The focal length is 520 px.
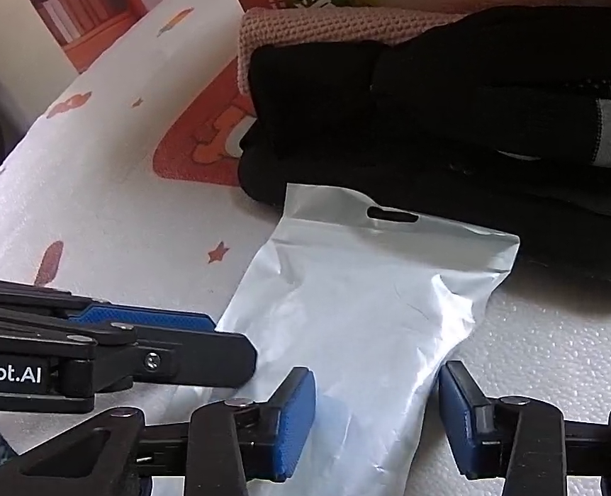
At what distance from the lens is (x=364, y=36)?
24.2 centimetres

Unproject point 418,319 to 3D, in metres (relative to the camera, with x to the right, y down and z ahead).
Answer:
(0.034, 0.022, 0.159)

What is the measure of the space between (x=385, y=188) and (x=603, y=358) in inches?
4.37

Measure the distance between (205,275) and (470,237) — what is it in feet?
0.411

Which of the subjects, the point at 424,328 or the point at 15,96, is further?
the point at 15,96

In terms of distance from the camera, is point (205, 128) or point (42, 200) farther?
point (42, 200)

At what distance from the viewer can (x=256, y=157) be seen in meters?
0.274

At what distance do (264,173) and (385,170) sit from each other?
68mm

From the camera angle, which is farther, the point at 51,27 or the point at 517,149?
the point at 51,27

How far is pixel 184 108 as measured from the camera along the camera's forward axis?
1.223 feet

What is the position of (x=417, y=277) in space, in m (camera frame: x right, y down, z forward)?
(0.038, 0.010, 0.180)

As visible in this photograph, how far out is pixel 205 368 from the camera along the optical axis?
0.162 m

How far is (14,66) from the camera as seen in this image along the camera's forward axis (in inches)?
49.61

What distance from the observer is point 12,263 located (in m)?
0.348

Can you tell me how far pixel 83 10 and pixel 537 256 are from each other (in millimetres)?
970

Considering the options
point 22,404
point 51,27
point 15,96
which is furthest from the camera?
point 15,96

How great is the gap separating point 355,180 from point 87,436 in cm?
16.9

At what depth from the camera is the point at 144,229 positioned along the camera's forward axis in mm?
295

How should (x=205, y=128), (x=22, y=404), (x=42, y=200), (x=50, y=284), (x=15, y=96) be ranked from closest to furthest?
(x=22, y=404), (x=50, y=284), (x=205, y=128), (x=42, y=200), (x=15, y=96)

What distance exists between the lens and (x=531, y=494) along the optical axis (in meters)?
0.060

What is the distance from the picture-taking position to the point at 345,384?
0.507 ft

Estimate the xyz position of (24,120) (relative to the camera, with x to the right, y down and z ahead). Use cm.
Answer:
(-84.8, -37.5, 139.0)

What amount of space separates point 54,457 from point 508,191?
17.8 cm
